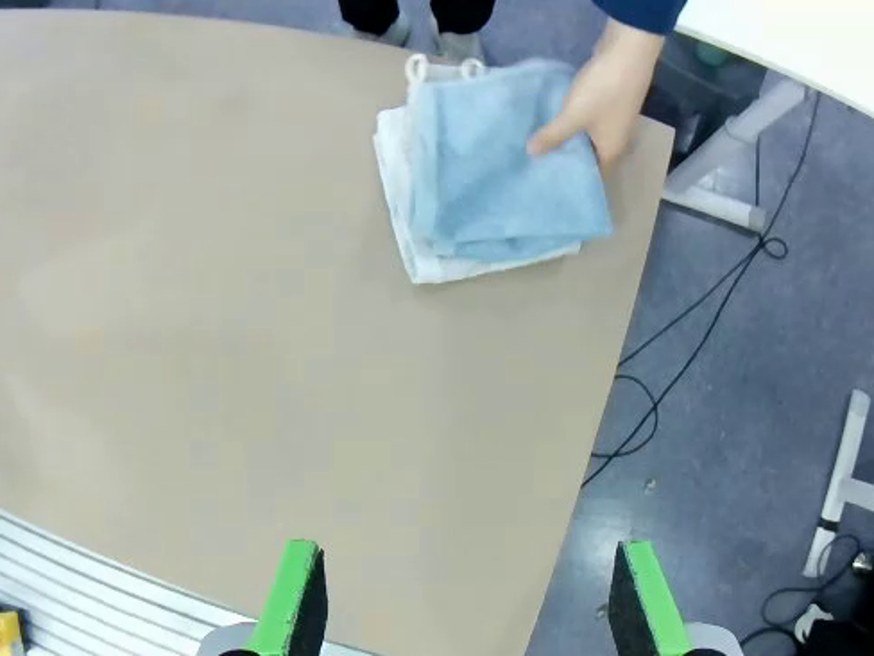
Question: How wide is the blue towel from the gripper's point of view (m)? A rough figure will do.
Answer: about 0.16 meters

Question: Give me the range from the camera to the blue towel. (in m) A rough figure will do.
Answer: about 0.53 meters

